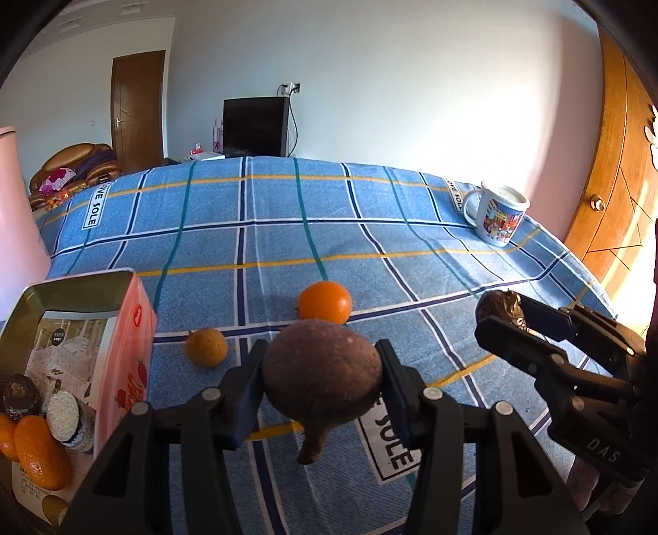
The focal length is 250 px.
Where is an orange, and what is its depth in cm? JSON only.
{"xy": [324, 302], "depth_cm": 17.7}
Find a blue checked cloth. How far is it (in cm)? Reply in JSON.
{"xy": [287, 231], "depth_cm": 29.3}
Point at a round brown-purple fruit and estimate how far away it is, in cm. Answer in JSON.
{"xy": [322, 376], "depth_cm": 8.2}
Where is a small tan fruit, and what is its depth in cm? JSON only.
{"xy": [205, 346], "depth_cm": 13.9}
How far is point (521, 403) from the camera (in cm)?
14.0
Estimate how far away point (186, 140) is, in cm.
259.1
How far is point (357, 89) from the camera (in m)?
1.07
